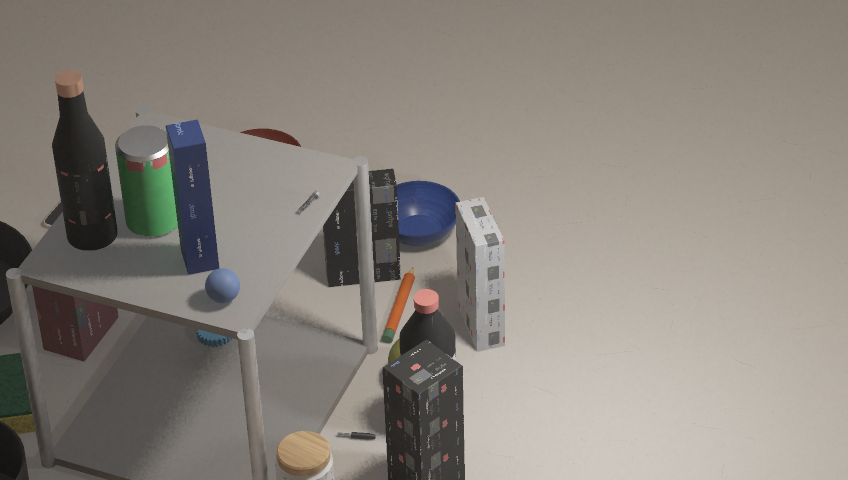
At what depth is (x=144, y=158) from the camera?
2711 millimetres

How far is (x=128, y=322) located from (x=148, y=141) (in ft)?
1.567

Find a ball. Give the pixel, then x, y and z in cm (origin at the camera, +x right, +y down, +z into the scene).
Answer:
(222, 285), at (-22.7, 5.1, 267.3)

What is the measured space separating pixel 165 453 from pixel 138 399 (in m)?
0.105

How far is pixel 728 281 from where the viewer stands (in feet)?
10.429

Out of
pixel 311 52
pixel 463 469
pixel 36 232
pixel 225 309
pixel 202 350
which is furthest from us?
pixel 311 52

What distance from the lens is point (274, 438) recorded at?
9.714 feet

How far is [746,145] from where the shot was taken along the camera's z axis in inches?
133.75

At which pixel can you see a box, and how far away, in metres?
[480,273], 3.000 metres

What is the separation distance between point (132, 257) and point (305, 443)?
11.68 inches

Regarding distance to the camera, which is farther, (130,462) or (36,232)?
(36,232)

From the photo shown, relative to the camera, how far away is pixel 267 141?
9.589 ft

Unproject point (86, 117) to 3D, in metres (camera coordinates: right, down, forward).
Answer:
(-0.381, -0.138, 2.677)

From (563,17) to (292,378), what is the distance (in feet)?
2.904

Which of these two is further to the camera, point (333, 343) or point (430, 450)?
point (333, 343)

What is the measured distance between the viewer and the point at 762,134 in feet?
11.206

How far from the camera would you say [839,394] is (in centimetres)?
301.2

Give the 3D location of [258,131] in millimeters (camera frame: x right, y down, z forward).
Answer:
(-238, -156, 3411)

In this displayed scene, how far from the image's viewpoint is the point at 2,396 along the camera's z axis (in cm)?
299.2
